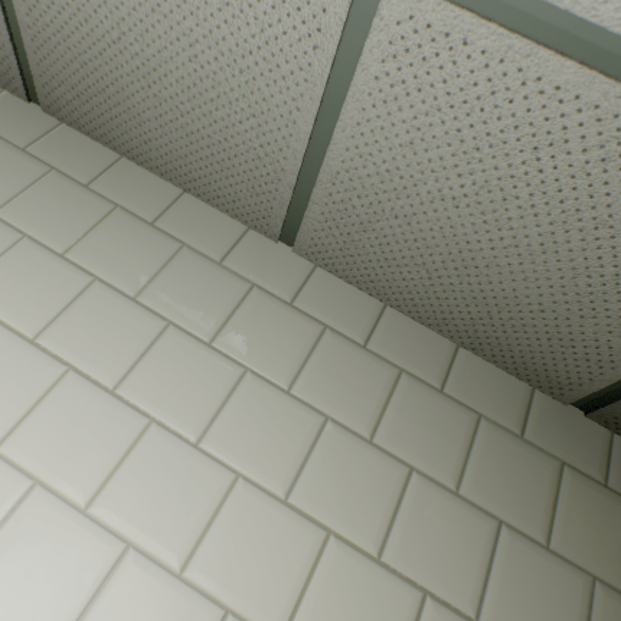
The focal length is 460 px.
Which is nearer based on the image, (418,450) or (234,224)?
(418,450)

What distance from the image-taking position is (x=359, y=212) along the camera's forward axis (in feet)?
4.14

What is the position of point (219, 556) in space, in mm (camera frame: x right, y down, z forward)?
(-202, 543, 974)

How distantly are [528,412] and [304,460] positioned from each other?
69cm

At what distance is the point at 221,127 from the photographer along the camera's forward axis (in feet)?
4.13

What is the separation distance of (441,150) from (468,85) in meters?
0.14

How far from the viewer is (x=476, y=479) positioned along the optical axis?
124 centimetres

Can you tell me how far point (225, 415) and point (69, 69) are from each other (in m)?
1.13

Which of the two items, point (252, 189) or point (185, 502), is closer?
point (185, 502)

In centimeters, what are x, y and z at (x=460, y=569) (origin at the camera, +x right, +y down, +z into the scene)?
(35, 62, 110)

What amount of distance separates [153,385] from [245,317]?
1.07ft

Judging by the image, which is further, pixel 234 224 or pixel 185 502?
pixel 234 224

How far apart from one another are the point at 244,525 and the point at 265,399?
0.31 m

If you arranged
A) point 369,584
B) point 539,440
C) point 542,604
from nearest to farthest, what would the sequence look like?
point 369,584, point 542,604, point 539,440

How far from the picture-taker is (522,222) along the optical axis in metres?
1.09

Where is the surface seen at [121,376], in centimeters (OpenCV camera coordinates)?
(-48, 17, 112)

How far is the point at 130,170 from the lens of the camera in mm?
1495

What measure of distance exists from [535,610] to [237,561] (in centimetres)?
71

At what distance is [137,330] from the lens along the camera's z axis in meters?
1.20

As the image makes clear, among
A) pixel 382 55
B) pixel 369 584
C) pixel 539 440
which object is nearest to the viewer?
pixel 382 55

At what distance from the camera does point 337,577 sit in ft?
3.35

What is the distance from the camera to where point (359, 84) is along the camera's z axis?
3.35 ft

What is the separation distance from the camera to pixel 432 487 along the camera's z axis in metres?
1.20
